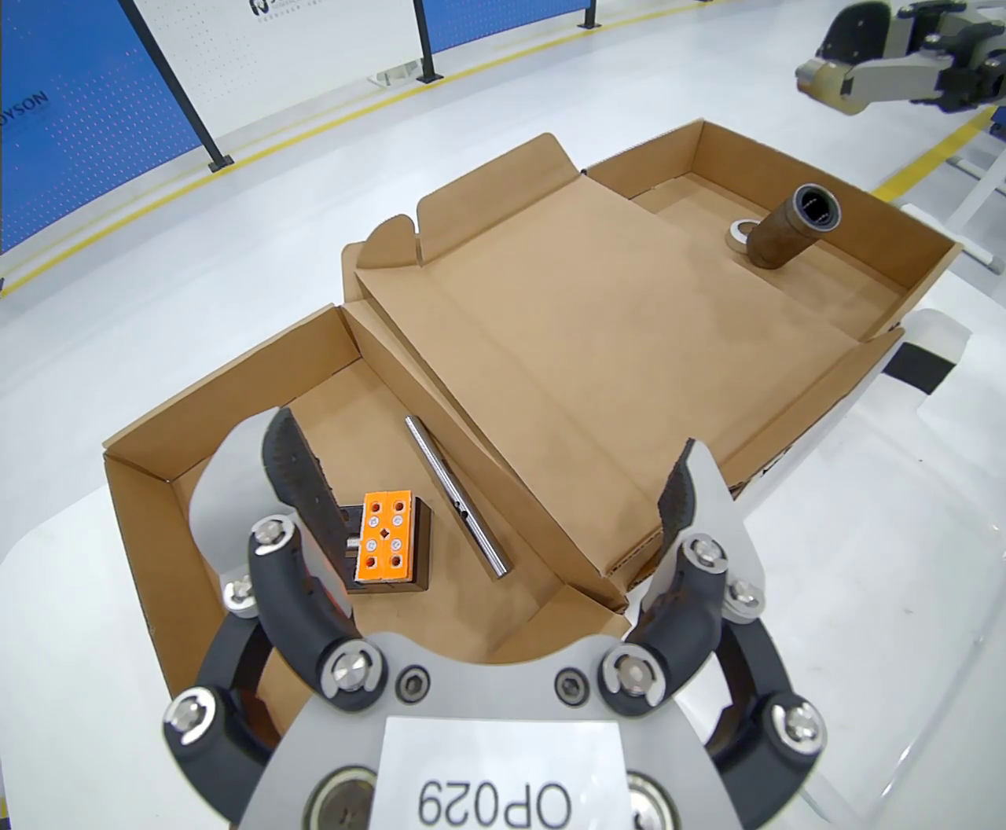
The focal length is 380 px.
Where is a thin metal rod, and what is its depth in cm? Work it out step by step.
Position in the image: (457, 497)
Opposite edges: (408, 415), (506, 576)
Size in the image = sqrt((506 - 408)^2 + (576 - 415)^2) = 188 px
Physical size: about 15.2 cm
Depth = focal length * physical size / size in the image = 380 * 15.2 / 188 = 30.7 cm
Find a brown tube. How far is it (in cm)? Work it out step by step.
Position in the image: (794, 229)
Opposite edges: (774, 209), (808, 247)
Size in the image = sqrt((808 - 774)^2 + (247 - 209)^2) = 51 px
Physical size: about 4.9 cm
Depth = focal length * physical size / size in the image = 380 * 4.9 / 51 = 36.5 cm
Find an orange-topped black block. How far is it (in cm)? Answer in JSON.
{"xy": [385, 538], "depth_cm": 23.6}
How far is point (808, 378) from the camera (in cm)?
25.6
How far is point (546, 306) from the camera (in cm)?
31.6
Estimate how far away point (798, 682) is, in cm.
21.9
